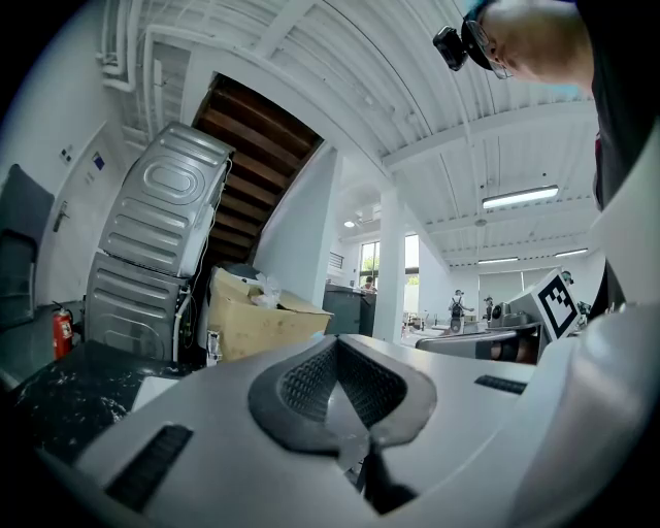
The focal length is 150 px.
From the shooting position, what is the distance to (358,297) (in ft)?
5.333

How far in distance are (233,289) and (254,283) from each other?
1.734 ft

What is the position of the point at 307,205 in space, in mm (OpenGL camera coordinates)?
(-246, 581, -1553)

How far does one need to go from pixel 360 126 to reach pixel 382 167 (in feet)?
1.744

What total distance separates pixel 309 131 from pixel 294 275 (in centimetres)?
157.9

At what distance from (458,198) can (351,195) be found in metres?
1.898

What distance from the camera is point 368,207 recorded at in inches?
114.44

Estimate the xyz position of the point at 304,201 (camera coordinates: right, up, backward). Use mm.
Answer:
(-296, 665, -1644)

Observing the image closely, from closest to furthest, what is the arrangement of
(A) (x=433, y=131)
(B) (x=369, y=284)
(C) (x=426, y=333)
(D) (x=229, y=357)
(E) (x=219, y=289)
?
1. (D) (x=229, y=357)
2. (E) (x=219, y=289)
3. (A) (x=433, y=131)
4. (C) (x=426, y=333)
5. (B) (x=369, y=284)

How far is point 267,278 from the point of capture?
79.0 cm

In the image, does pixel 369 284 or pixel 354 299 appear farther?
pixel 369 284

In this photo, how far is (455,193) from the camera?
6.639 feet

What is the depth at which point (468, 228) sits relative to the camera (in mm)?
2552

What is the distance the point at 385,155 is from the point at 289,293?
1.980 m

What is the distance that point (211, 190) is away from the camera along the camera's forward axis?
2.361ft

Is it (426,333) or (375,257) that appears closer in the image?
(426,333)

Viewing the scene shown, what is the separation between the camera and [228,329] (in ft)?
1.703

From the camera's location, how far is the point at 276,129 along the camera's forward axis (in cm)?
124.6

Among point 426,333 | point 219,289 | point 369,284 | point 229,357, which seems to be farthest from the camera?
point 369,284

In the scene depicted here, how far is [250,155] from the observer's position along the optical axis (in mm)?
1413

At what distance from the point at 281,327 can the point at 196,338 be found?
1.126 m

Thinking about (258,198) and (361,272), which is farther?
(361,272)

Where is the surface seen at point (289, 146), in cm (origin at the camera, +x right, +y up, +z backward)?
(-47.1, 128.1, -147.6)
